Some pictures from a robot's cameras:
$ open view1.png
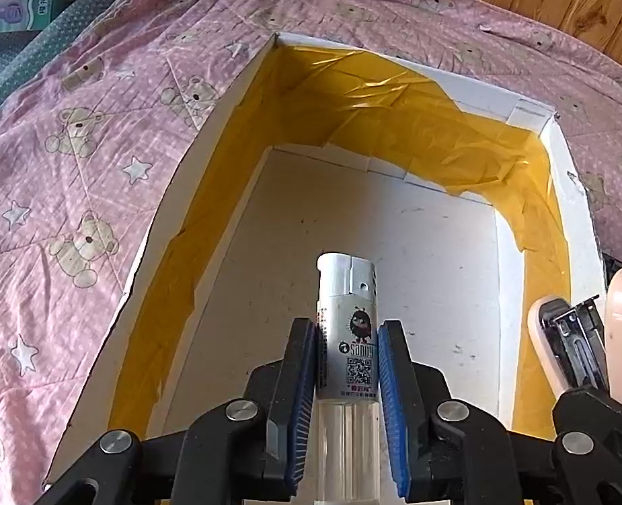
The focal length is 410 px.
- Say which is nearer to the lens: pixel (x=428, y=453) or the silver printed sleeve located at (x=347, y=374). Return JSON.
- {"result": "pixel (x=428, y=453)"}
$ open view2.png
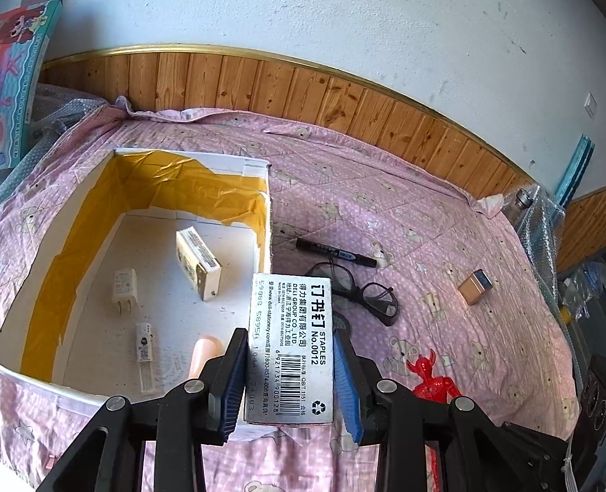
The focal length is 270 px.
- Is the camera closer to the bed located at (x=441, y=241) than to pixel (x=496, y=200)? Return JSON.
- {"result": true}
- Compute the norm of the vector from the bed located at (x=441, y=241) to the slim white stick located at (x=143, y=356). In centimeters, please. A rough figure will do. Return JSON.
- {"result_cm": 60}
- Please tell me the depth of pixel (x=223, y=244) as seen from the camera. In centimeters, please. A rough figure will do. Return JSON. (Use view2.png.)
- {"result_cm": 37}
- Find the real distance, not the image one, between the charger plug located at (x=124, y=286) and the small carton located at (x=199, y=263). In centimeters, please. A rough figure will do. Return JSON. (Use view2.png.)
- {"result_cm": 10}
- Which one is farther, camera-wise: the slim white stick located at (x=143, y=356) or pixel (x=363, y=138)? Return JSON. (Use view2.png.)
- {"result": "pixel (x=363, y=138)"}
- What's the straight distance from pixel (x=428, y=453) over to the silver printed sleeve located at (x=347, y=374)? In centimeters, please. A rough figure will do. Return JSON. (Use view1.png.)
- {"result_cm": 4}
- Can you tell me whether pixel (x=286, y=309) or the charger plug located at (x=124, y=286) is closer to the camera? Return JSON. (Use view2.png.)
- {"result": "pixel (x=286, y=309)"}
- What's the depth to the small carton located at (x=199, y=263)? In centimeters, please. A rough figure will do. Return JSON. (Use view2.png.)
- {"result_cm": 27}
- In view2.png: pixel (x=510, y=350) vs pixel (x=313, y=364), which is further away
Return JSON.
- {"result": "pixel (x=510, y=350)"}
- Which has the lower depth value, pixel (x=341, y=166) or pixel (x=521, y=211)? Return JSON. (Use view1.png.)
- {"result": "pixel (x=521, y=211)"}
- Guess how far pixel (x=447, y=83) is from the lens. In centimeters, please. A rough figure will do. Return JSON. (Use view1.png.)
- {"result_cm": 27}
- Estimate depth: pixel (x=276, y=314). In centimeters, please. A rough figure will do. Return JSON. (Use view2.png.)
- {"result_cm": 11}
